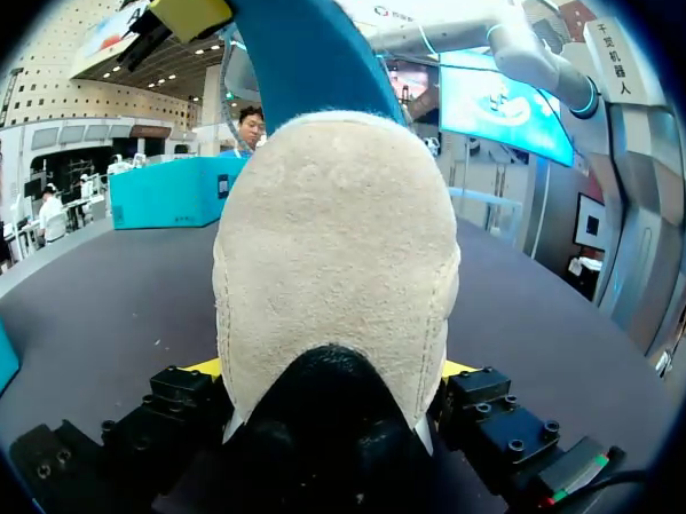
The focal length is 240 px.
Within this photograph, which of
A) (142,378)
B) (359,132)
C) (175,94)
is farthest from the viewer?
(175,94)

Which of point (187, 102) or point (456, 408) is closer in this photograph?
point (456, 408)

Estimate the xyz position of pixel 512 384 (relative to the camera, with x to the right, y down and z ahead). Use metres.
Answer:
(0.113, 0.081, 0.114)

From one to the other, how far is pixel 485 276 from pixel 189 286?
1.125ft

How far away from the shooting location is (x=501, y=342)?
0.154 metres

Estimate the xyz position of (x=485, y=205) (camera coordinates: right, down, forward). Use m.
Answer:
(2.027, -0.746, 2.980)

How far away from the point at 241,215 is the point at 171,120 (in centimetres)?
839.7

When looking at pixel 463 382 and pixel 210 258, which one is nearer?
pixel 463 382

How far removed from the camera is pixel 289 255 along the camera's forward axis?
2.35 inches

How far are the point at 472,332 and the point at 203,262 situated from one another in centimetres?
29.7

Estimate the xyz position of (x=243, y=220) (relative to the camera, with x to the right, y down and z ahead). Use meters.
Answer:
(-0.027, -0.010, 0.061)

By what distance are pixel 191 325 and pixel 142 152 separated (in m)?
7.368

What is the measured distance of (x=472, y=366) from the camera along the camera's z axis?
0.436ft

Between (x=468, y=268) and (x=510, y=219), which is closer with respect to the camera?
(x=468, y=268)

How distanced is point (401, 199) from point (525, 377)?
159 millimetres

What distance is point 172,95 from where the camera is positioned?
4.938 metres

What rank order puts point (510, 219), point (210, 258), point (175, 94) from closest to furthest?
point (210, 258), point (510, 219), point (175, 94)

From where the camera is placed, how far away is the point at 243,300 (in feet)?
0.197

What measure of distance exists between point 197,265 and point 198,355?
16.2cm

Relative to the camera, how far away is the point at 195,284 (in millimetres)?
212

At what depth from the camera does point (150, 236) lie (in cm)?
35.3

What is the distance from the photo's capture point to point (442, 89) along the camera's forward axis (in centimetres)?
116.0

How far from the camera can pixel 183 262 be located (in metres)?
0.258
